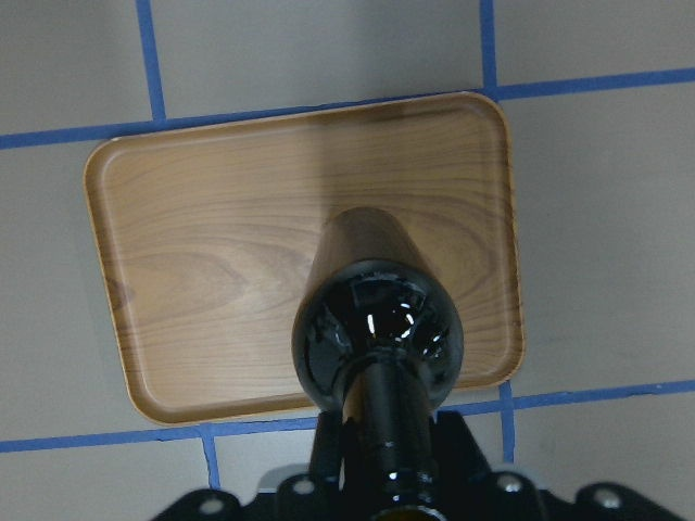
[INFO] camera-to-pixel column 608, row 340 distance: 400 millimetres
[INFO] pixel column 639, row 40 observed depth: 361 millimetres
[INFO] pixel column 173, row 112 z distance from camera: 365 millimetres
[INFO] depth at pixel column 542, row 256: 387 millimetres
